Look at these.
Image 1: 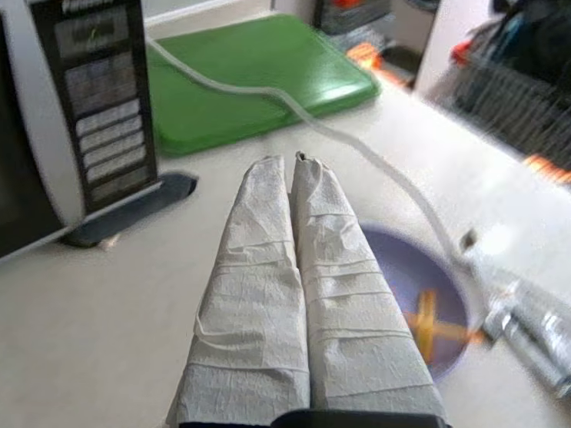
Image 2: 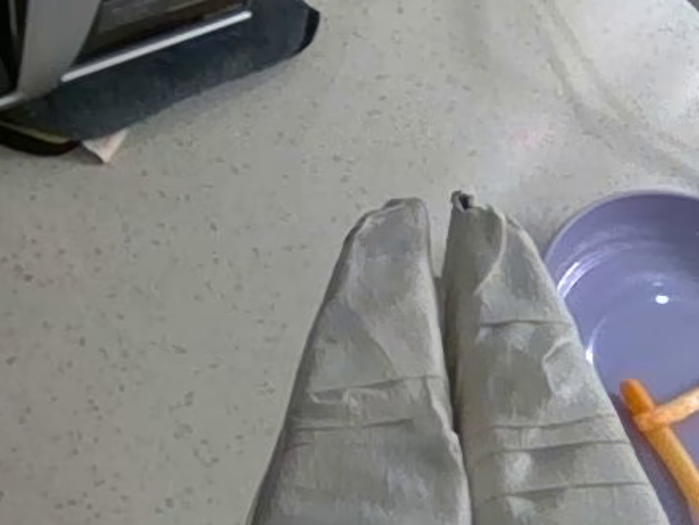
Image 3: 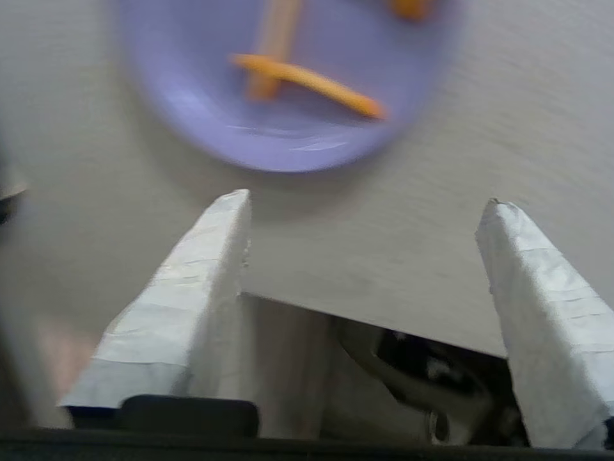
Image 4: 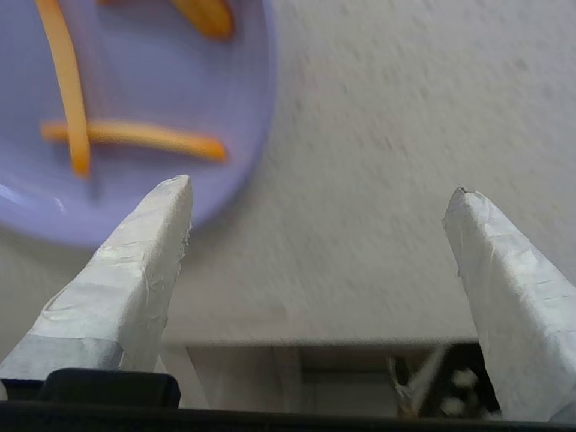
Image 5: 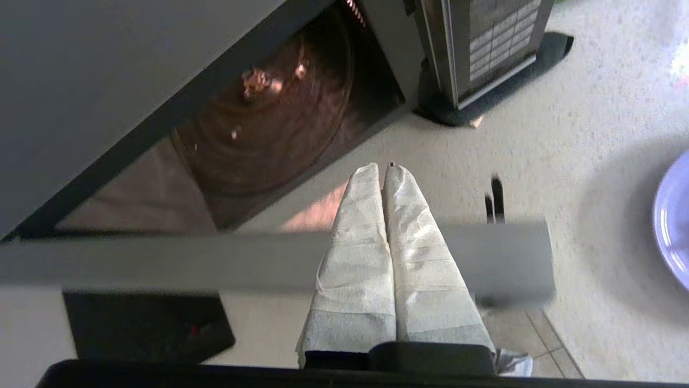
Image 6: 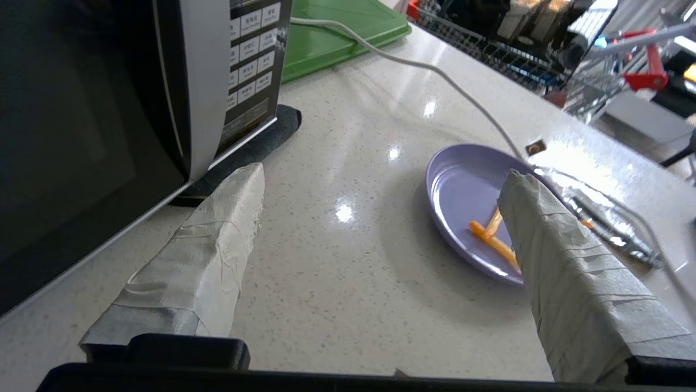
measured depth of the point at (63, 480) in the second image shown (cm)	37
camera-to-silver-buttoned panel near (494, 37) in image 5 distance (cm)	32
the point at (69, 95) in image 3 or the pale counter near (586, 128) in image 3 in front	pale counter near (586, 128) in image 3
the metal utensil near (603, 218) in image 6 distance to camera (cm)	48
